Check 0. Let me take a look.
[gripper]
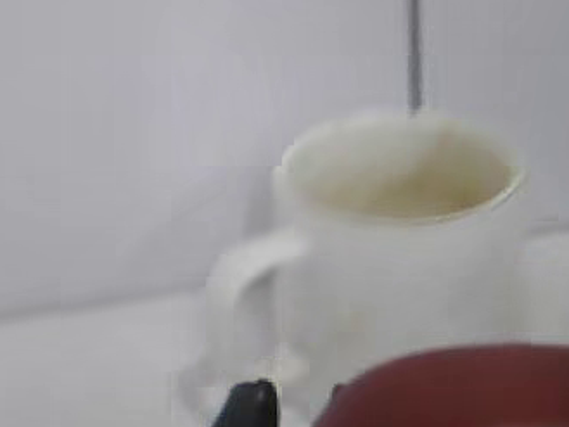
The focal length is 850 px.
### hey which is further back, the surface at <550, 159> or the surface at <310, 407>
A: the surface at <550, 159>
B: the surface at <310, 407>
A: the surface at <550, 159>

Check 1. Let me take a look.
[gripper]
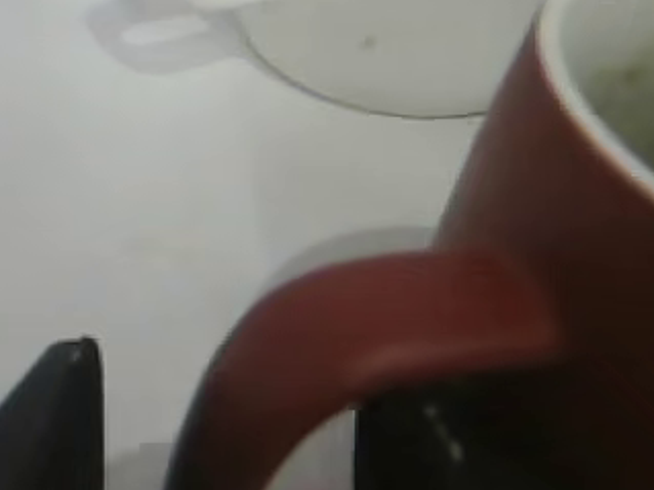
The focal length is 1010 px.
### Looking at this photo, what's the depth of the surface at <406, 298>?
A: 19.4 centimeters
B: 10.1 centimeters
B: 10.1 centimeters

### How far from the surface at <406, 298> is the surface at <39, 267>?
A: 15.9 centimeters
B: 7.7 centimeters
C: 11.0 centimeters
C: 11.0 centimeters

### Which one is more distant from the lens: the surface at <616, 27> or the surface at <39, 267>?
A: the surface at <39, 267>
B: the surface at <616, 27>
A: the surface at <39, 267>

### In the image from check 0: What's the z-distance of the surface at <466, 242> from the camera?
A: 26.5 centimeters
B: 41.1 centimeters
A: 26.5 centimeters

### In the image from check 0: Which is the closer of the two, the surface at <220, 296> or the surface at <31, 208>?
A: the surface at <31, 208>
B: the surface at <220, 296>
B: the surface at <220, 296>

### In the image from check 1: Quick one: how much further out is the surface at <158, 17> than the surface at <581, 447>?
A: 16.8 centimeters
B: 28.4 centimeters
A: 16.8 centimeters

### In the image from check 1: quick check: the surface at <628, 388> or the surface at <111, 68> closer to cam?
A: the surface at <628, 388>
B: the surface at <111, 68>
A: the surface at <628, 388>

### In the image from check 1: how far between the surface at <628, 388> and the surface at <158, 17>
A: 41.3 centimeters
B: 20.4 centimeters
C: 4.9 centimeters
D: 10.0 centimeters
B: 20.4 centimeters

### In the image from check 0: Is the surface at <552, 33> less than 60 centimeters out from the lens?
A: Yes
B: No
A: Yes

